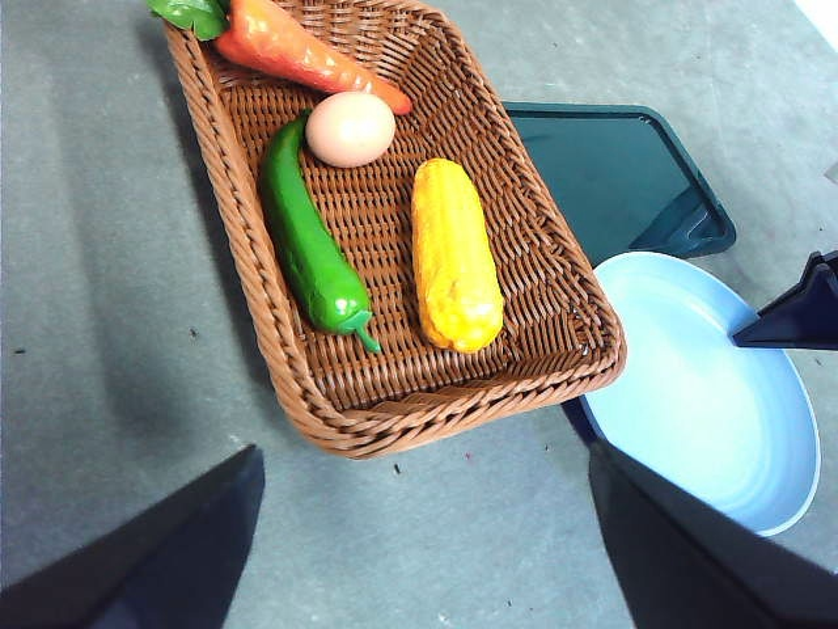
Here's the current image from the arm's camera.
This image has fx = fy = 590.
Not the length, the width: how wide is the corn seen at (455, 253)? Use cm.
4.4 cm

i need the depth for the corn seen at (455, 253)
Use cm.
32.3 cm

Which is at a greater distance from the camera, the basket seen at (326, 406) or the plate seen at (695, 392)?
the plate

